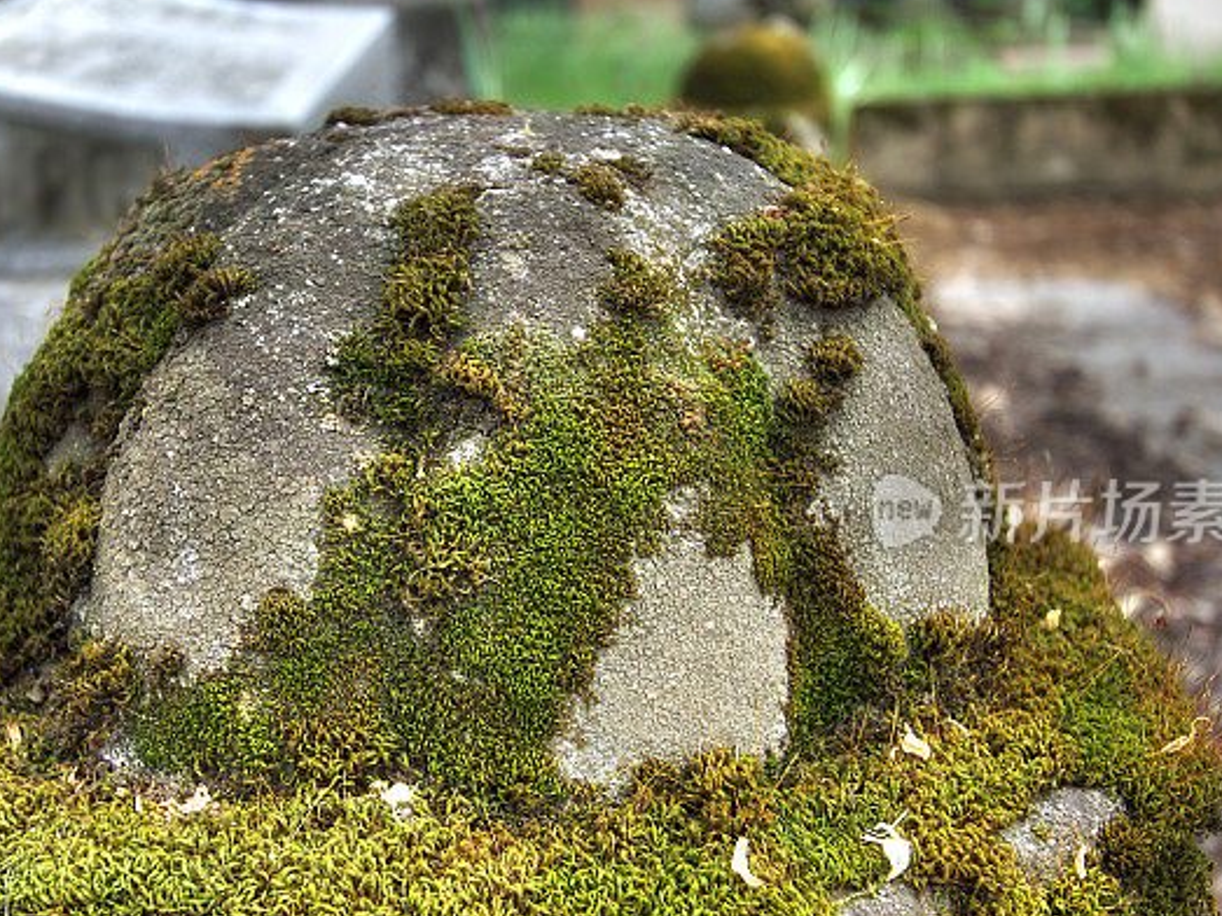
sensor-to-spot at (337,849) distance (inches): 17.3
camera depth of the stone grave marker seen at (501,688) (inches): 17.8
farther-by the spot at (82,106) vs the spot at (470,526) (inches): 25.0
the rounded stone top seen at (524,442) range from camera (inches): 18.0
